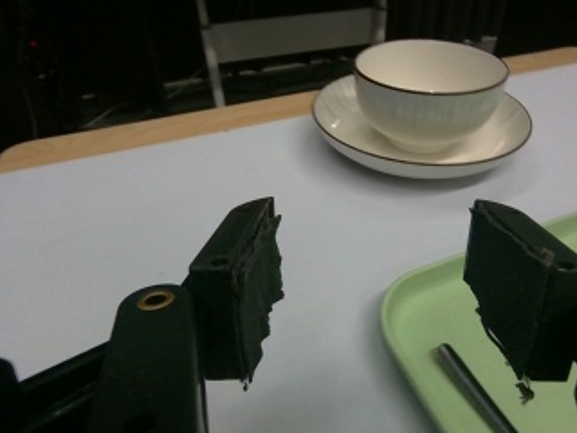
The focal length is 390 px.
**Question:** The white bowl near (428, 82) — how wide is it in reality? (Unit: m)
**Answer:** 0.101 metres.

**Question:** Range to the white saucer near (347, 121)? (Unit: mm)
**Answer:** 351 millimetres.

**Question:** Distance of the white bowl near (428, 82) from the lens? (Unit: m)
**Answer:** 0.336 metres.

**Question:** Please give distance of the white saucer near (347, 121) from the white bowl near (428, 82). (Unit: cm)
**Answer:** 7.8 centimetres.

